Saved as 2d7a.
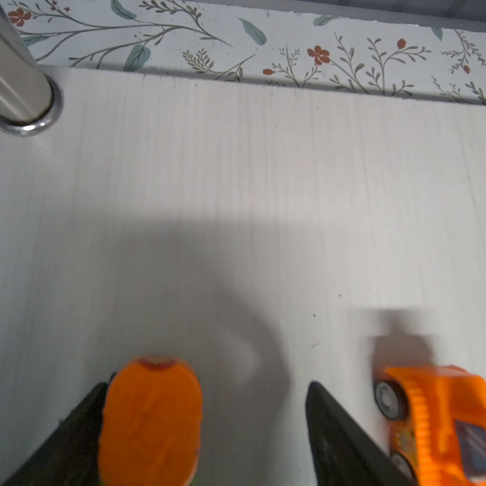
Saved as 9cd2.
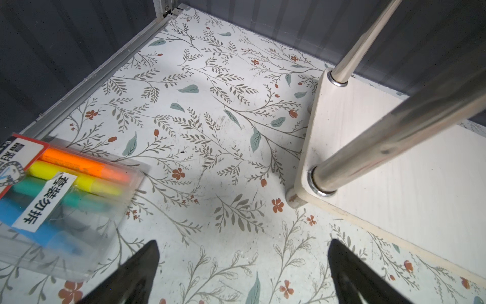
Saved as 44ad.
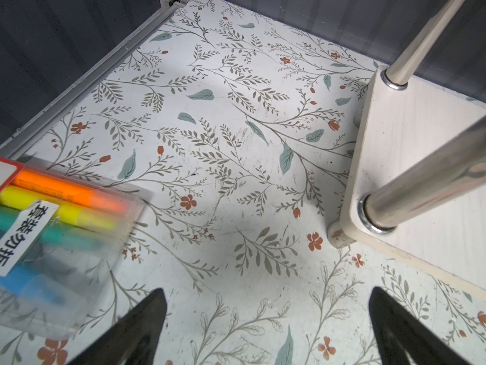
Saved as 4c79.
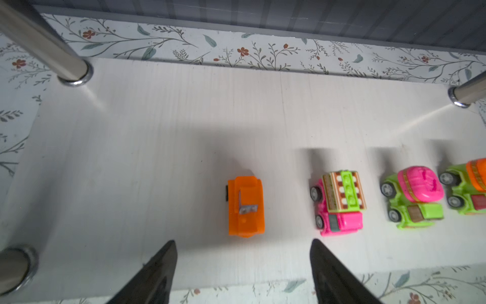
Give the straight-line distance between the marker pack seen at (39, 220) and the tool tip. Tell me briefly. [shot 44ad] The gap is 18.0 cm.
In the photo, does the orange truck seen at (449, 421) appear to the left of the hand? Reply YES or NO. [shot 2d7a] NO
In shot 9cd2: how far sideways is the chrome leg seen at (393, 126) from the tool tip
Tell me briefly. Maybe 8.5 cm to the right.
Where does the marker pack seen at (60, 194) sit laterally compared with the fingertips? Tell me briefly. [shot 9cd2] Roughly 16.9 cm to the left.
